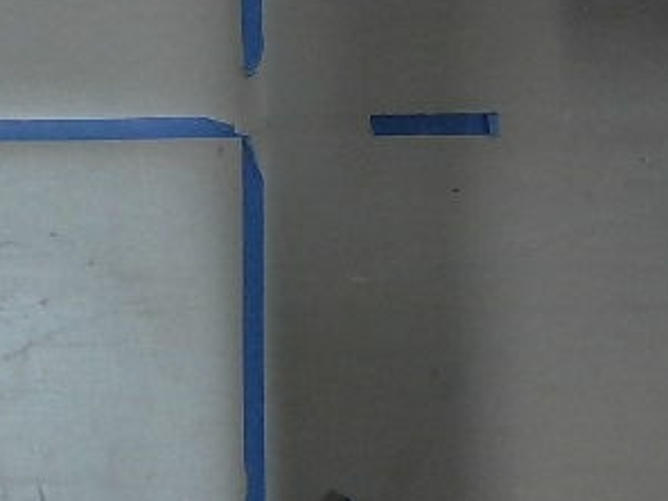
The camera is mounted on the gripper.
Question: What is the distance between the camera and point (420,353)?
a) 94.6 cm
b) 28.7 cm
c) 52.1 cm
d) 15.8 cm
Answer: c) 52.1 cm

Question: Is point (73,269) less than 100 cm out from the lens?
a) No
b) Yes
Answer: b) Yes

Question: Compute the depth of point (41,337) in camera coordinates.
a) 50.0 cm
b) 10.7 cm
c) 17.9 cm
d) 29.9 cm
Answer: a) 50.0 cm

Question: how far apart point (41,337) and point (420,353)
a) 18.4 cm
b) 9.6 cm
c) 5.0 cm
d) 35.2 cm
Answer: a) 18.4 cm

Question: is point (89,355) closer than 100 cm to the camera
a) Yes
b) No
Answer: a) Yes

